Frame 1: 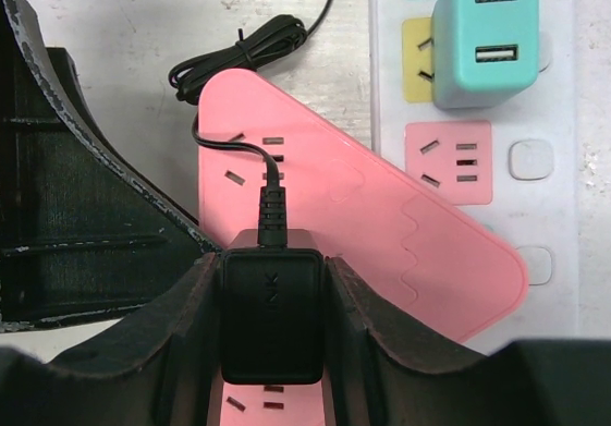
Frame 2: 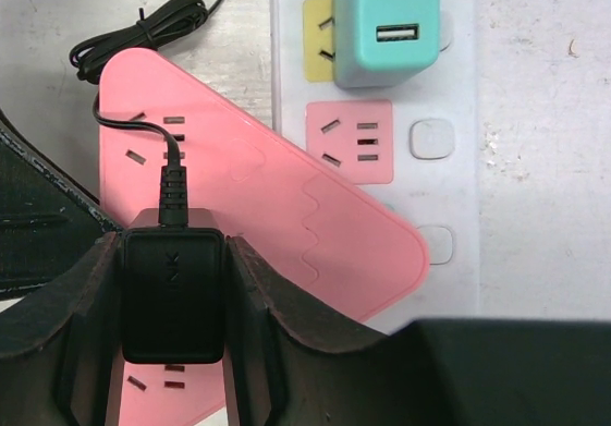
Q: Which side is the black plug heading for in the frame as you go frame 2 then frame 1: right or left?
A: right
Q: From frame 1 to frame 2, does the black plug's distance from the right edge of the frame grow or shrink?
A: grow
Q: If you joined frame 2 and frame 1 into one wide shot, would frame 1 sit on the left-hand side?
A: yes
